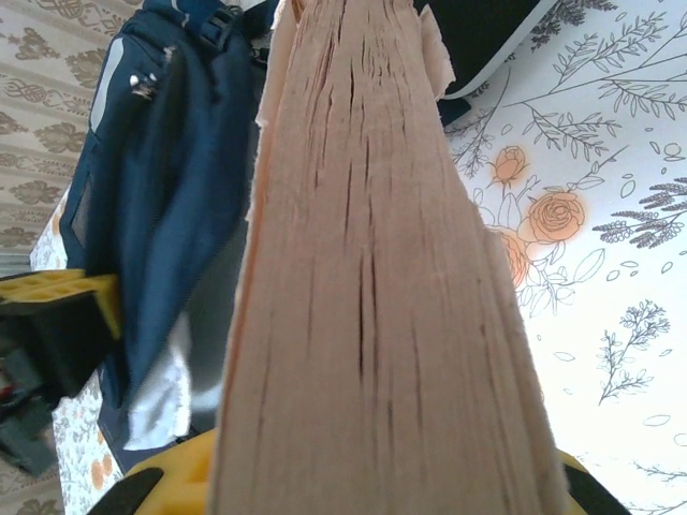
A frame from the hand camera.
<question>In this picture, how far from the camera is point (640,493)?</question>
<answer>About 192 millimetres</answer>
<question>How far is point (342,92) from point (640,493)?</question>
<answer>About 225 millimetres</answer>
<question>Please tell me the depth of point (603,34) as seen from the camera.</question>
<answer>About 208 millimetres</answer>
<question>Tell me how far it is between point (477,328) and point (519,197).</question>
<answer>About 190 millimetres</answer>
